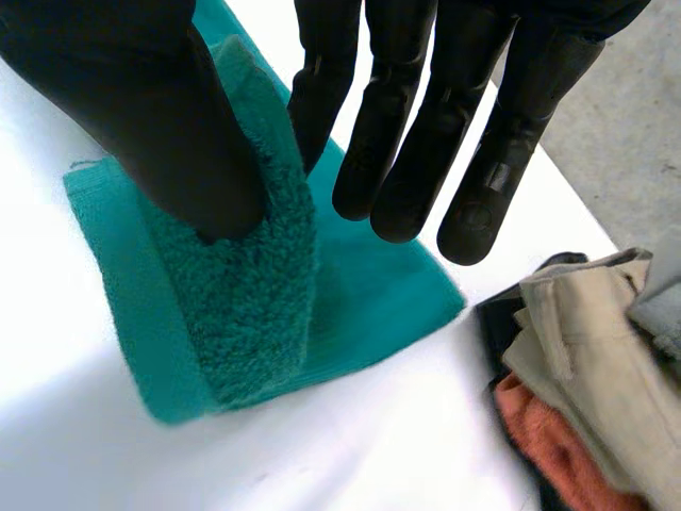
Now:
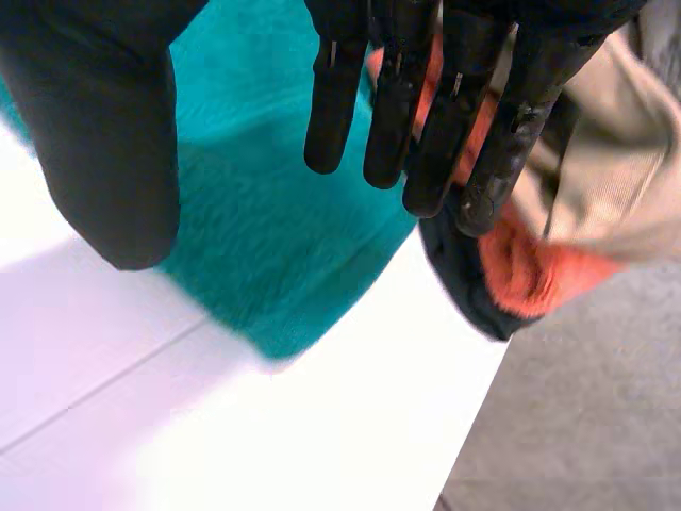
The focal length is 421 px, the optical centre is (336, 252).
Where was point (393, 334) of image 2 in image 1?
out of view
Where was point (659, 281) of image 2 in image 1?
out of view
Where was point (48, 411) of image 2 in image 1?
out of view
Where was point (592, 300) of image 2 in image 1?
out of view
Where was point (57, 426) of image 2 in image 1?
out of view
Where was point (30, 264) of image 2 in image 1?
out of view
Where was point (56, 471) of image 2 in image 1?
out of view
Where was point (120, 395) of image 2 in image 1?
out of view
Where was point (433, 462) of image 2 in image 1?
out of view
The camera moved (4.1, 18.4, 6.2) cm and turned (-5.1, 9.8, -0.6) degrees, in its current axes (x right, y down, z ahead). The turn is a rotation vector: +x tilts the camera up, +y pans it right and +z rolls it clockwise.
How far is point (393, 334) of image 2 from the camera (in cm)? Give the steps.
In image 1: out of view, so can't triangulate
Depth: about 21.7 cm
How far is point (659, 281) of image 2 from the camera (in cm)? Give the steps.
In image 1: out of view, so can't triangulate
Depth: about 60.7 cm
